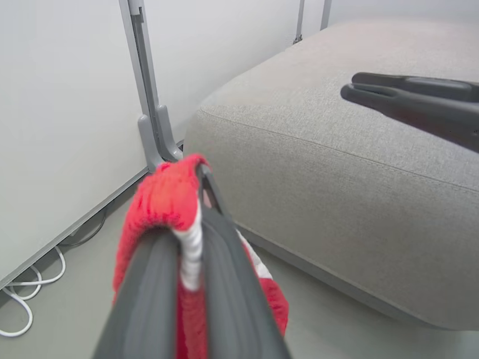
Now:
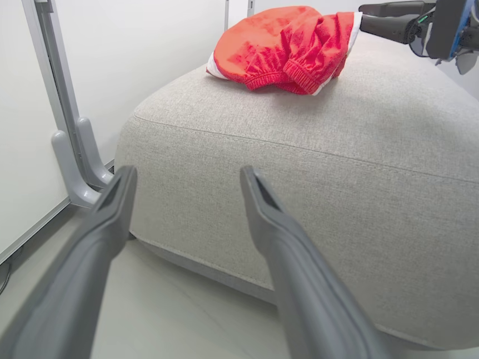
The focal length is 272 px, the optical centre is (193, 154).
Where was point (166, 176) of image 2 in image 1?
[221, 158]
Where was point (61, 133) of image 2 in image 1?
[145, 116]
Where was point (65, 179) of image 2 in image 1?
[146, 152]
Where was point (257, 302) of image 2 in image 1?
[290, 268]
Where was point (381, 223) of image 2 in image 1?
[382, 211]
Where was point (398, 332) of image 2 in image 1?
[397, 305]
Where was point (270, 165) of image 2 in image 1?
[299, 158]
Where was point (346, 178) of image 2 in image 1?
[357, 173]
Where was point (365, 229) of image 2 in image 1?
[369, 215]
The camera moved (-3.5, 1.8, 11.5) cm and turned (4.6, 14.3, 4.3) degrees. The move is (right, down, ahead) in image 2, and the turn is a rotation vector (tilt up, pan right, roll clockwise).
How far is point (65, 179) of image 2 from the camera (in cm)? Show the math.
Same point in image 1: (146, 152)
Lens distortion: small
With the camera's turn undone = (146, 152) rotated by (-4.6, -14.3, -4.3) degrees = (72, 181)
Shift in x = 72 - 65 = 7 px, too small to triangulate
Depth ~ 62.8 cm
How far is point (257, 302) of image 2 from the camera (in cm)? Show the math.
Same point in image 1: (290, 268)
Lens distortion: small
With the camera's turn undone = (290, 268) rotated by (-4.6, -14.3, -4.3) degrees = (229, 282)
Shift in x = 229 - 257 = -28 px
Pixels from centre = 229 - 193 = 36 px
Depth = (focal length * move right - pixels from centre * move ahead) / shift = (272 * (-3.5) - 36 * 11.5) / (-28) = (-952 - 414) / (-28) = -1366 / (-28) = 48.8 cm
